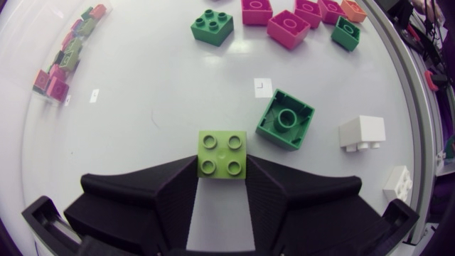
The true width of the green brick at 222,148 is 3.0 centimetres.
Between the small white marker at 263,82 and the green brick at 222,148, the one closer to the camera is the green brick.
